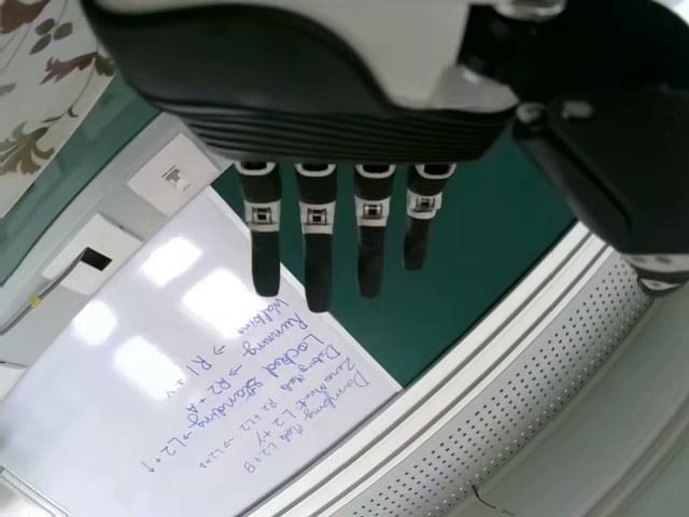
Q: Point to the whiteboard, then give the depth in centimeters. If it isn't there, say 'can't see it'.
A: x=128, y=354, 58.9 cm
Q: What's the camera's distance to pixel x=58, y=189? Report lengths in centimeters. Tell me briefly.
A: The distance between the lens and pixel x=58, y=189 is 42.1 cm.
Q: Locate the sandwich and estimate the distance from the camera (centimeters). If it isn't there, say 'can't see it'.
A: can't see it
Q: The blue shaft at x=513, y=20 is how far from the camera? Report lengths in centimeters. Tell me briefly. If it isn't there, say 'can't see it'.
A: can't see it
Q: Hey, which is nearer the camera, pixel x=68, y=436 or pixel x=48, y=108? Tell me briefly.
A: Of pixel x=68, y=436 and pixel x=48, y=108, the camera is closer to pixel x=48, y=108.
